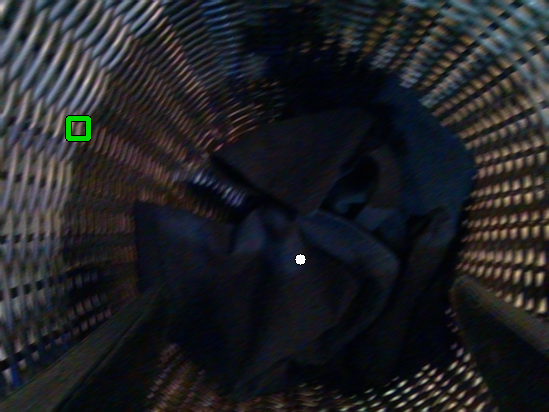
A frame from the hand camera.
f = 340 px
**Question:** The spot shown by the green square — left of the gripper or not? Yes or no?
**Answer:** yes

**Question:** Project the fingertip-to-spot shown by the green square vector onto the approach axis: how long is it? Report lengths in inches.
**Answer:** about 6 in

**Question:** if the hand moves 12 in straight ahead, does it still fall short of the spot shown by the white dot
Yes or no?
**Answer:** no

